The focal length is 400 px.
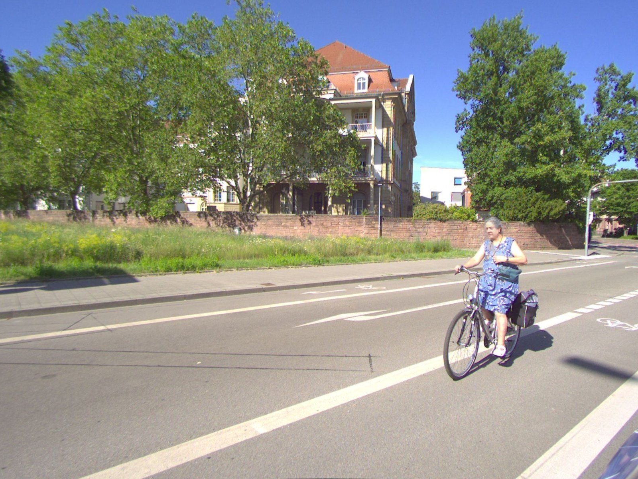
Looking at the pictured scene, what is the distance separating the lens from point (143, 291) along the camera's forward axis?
888 centimetres

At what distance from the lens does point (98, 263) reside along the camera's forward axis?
11154 millimetres

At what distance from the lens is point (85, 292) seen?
8588 mm

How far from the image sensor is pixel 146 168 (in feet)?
114

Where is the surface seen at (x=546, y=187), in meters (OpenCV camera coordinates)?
(19.34, -4.26, 33.10)

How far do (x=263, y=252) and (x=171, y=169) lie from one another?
16969mm

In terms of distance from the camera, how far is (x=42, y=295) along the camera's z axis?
8.22 metres

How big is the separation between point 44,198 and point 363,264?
2710 inches

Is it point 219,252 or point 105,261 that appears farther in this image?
point 219,252

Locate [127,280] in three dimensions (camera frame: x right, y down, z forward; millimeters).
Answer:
(-4884, 995, 10257)

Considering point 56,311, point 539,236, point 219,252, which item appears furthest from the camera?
point 539,236

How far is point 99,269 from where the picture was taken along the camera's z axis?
1072 centimetres

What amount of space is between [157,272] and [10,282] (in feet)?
10.6

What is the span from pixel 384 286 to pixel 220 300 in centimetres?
478

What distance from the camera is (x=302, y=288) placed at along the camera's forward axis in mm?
10573

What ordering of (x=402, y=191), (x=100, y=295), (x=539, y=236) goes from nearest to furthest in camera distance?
1. (x=100, y=295)
2. (x=539, y=236)
3. (x=402, y=191)

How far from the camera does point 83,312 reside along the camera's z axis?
734 centimetres

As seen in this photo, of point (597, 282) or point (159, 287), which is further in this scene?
point (597, 282)

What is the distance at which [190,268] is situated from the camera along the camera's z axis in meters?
12.0

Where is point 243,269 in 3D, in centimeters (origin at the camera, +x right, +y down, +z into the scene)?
(-247, 93, 1299)

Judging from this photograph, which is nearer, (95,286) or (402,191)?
(95,286)

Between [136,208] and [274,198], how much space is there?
15380 millimetres

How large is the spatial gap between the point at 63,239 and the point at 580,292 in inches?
613
